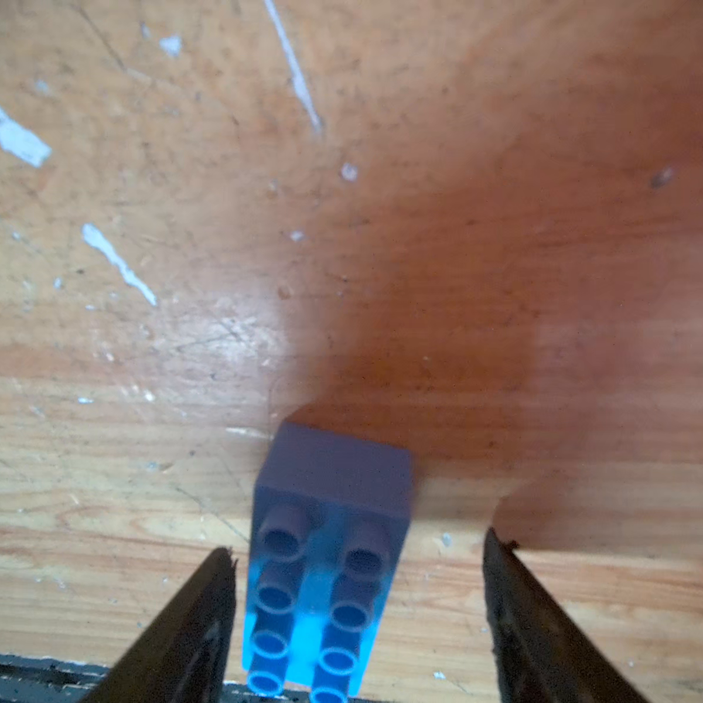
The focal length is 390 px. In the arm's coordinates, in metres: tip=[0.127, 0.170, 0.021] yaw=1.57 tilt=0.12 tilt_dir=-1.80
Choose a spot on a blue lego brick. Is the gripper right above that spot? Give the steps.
Blue lego brick: at (330, 523)
Where the gripper would land: (363, 570)
Error right in the image ≈ -0.006 m
Error up in the image ≈ 0.023 m
Image right, in the arm's axes = (cos(yaw), sin(yaw)) = (cos(1.57), sin(1.57)) = (0.001, 1.000)
Image up, in the arm's axes = (-sin(yaw), cos(yaw)) = (-1.000, 0.001)
Move = error right × image right + error up × image up = -0.006 × (0.001, 1.000) + 0.023 × (-1.000, 0.001) = (-0.023, -0.006) m
Target = tip + move = (0.127, 0.170) + (-0.023, -0.006) = (0.104, 0.164) m
Distance to move = √((-0.023)² + (-0.006)²) = 0.024 m
Lined up (within 0.02 m)? 0.024 ≥ 0.02, so no
